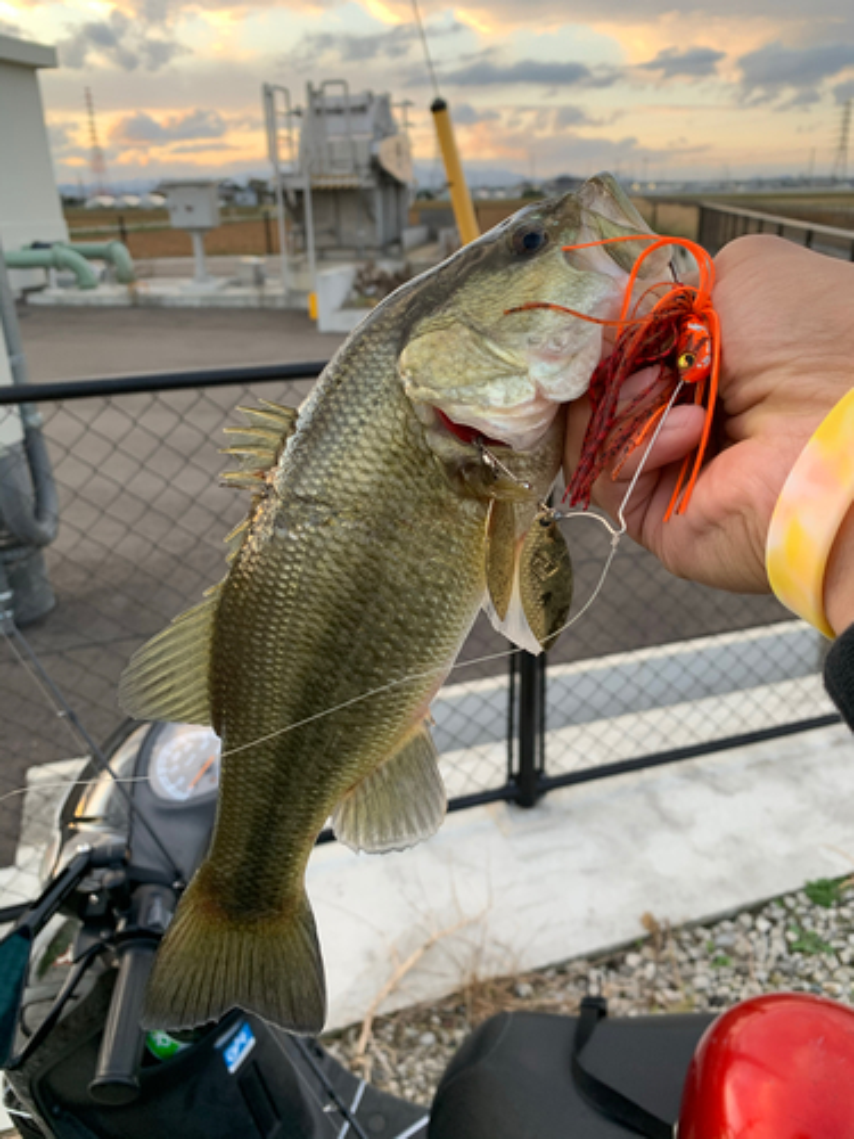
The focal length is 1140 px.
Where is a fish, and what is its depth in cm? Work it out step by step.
Pixel: (372, 586)
Edge pixels: (174, 1023), (597, 176)
Size in pixels = √((597 − 174)² + (1023 − 176)²) = 947 px
Real size ≈ 34.2 cm
Distance from the camera = focal length × real size ÷ size in pixels = 1140 × 34.2 ÷ 947 = 41.2 cm
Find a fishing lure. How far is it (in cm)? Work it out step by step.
Pixel: (661, 347)
Edge pixels: (586, 506), (679, 238)
Size in pixels = √((679 − 586)² + (506 − 238)²) = 284 px
Real size ≈ 9.9 cm
Distance from the camera = focal length × real size ÷ size in pixels = 1140 × 9.9 ÷ 284 = 39.7 cm
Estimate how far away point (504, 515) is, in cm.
41.2
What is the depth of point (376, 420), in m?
0.399
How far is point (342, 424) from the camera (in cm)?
39.9
